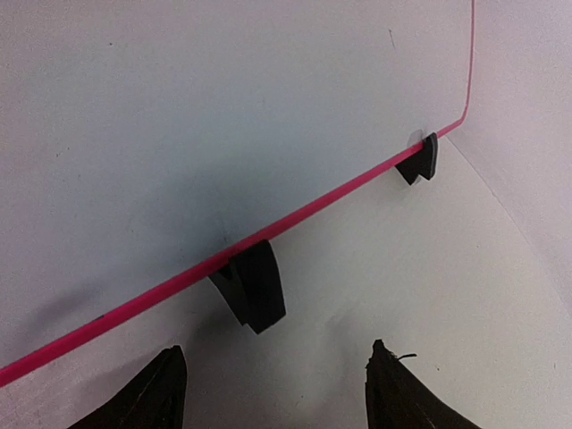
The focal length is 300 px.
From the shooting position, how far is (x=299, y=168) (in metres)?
0.106

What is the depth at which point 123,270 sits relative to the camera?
0.230ft

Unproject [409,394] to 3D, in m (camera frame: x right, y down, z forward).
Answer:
(0.034, 0.048, 0.063)

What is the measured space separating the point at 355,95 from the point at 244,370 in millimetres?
119

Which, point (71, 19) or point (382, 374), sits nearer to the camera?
point (71, 19)

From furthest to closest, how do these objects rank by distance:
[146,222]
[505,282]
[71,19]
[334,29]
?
[505,282] → [334,29] → [146,222] → [71,19]

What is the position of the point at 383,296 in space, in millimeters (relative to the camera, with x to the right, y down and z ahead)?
(55, 46, 149)

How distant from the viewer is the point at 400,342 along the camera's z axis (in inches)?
5.43

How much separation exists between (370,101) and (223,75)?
7.8 cm

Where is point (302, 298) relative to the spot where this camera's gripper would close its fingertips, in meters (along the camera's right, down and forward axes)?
(0.010, -0.012, 0.038)

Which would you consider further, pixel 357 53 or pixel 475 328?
pixel 475 328

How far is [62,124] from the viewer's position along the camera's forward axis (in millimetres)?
50

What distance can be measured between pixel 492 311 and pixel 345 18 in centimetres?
21.5

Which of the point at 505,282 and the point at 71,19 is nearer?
the point at 71,19

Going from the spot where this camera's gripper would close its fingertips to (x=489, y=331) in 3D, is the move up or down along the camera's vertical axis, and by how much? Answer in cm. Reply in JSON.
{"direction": "down", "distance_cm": 3.5}

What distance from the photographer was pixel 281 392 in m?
0.106

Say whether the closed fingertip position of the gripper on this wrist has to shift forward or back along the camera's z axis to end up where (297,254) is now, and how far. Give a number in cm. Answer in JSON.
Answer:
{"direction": "forward", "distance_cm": 4.9}

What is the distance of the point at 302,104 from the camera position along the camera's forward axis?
98 millimetres

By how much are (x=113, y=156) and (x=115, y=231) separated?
0.018m

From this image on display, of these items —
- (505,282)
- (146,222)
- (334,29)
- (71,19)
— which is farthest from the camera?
(505,282)

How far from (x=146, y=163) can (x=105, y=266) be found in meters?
0.028

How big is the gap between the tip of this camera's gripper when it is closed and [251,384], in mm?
22

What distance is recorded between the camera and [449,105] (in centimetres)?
21.0

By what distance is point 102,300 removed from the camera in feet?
0.221

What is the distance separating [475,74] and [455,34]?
0.371ft

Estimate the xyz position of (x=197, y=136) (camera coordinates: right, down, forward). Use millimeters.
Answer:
(-20, -19, 74)

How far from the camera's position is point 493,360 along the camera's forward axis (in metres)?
0.156
